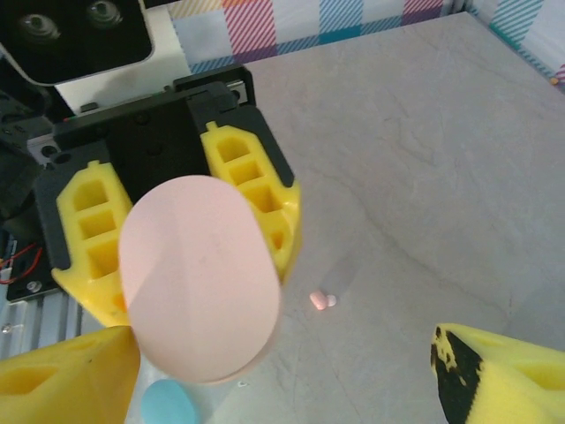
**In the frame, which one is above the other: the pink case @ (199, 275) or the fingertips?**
The pink case @ (199, 275).

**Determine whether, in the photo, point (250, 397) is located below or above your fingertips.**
Below.

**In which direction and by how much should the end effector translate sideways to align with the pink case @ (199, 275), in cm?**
Left 2.2 cm.

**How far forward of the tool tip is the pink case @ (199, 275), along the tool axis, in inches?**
0.2 in.

